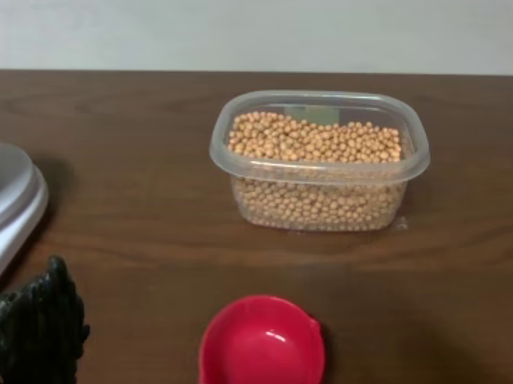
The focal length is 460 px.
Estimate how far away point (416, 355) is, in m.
0.268
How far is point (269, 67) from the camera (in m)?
0.623
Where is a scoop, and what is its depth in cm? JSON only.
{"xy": [262, 353], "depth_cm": 25.3}
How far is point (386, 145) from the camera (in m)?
0.378
